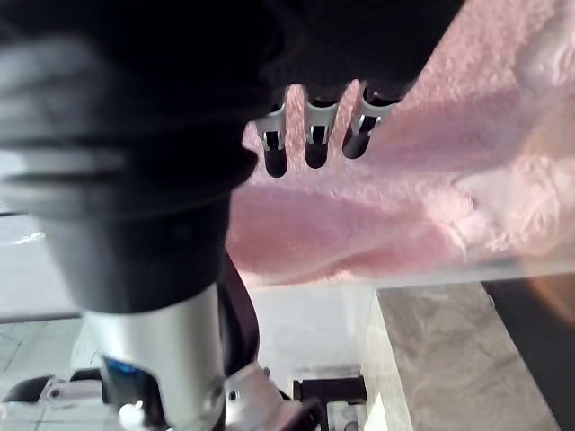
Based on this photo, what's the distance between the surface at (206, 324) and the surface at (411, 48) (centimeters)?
Going straight from the surface at (206, 324) to the surface at (411, 48) covers 8 cm.
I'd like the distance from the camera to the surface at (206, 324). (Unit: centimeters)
Relative to the camera, the surface at (206, 324) sits at a depth of 7 cm.
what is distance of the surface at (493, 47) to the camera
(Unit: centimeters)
Measured from the camera, the surface at (493, 47) is 16 cm away.
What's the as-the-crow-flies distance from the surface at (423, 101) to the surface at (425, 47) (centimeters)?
As the crow flies, the surface at (423, 101) to the surface at (425, 47) is 14 cm.
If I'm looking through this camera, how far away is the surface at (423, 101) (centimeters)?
From the lens, the surface at (423, 101) is about 18 cm away.
